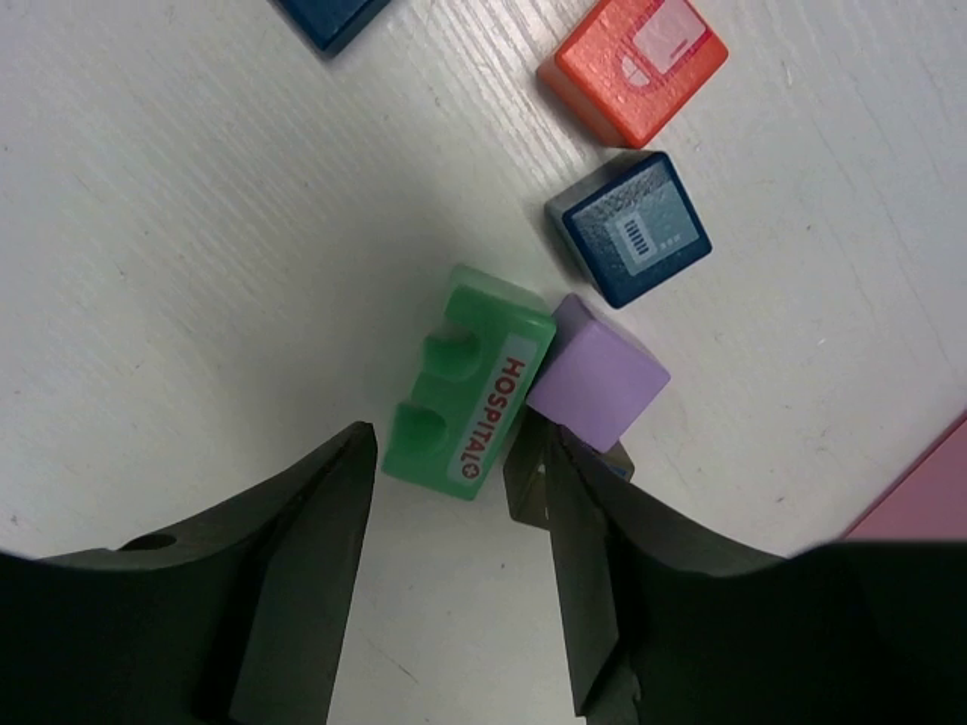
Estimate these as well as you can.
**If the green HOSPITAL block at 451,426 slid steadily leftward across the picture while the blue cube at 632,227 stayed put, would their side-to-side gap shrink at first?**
no

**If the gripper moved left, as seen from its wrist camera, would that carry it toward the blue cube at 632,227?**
no

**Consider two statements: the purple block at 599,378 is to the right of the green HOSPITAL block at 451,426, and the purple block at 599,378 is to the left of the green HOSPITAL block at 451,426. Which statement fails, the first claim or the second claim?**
the second claim

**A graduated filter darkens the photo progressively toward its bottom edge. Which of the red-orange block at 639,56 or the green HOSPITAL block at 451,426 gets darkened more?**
the green HOSPITAL block

